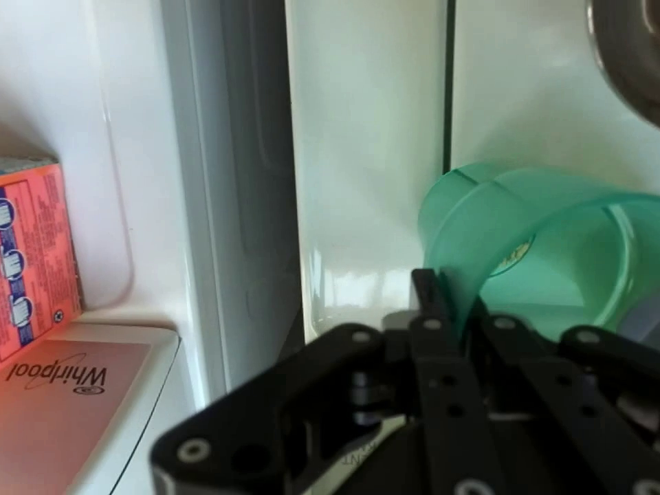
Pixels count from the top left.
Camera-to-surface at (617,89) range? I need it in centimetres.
19.5 cm.
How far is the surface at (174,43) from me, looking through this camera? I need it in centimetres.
28.6 cm.
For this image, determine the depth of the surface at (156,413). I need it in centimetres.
30.8 cm.
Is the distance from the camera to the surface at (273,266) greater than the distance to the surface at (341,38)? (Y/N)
Y.
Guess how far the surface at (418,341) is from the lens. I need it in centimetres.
11.8 cm.
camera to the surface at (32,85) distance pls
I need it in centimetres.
29.3 cm.
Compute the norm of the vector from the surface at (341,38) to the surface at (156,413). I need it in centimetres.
24.1 cm.
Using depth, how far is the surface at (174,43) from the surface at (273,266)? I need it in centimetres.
27.5 cm.
